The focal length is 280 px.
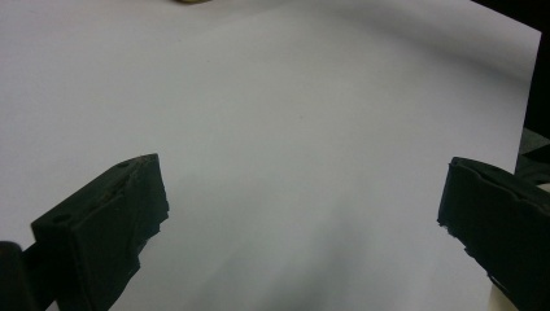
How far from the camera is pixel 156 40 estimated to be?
232mm

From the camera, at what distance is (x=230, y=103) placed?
0.201 metres

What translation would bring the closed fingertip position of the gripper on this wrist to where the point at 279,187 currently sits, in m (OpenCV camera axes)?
(-0.007, 0.011, 0.050)

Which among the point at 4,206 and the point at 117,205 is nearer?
the point at 117,205

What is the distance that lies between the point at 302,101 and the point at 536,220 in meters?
0.170

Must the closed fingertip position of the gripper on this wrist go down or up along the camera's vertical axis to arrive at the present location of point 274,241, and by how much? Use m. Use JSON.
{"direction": "down", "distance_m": 0.036}

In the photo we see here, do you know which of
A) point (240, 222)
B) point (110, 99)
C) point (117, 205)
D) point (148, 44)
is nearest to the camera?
point (117, 205)

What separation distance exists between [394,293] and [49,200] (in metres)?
0.172

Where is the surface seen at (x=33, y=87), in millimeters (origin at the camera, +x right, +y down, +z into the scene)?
(-152, -43, 175)

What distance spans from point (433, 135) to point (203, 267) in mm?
196

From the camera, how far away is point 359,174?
18.1 centimetres

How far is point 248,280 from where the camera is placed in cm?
12.8

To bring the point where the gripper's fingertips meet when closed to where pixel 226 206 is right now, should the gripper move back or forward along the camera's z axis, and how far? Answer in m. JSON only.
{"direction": "forward", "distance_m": 0.035}

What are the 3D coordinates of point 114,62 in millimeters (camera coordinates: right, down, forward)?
(-118, -68, 205)

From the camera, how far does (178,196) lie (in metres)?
0.147

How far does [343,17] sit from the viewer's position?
0.334 m

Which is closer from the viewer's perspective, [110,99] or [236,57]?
[110,99]

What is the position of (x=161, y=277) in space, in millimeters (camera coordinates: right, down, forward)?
(-49, 53, 122)

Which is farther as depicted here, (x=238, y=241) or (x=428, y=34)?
(x=428, y=34)

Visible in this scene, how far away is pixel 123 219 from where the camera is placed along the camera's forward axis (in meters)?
0.067

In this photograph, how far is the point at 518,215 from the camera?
0.064 m

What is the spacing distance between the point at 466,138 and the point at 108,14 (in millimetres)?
321

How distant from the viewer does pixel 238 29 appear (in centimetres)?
26.9

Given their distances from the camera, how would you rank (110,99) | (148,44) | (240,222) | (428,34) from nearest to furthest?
(240,222), (110,99), (148,44), (428,34)

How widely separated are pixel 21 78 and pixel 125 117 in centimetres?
7.4

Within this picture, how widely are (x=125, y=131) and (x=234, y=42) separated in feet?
0.439

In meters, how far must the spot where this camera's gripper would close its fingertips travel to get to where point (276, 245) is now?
0.047
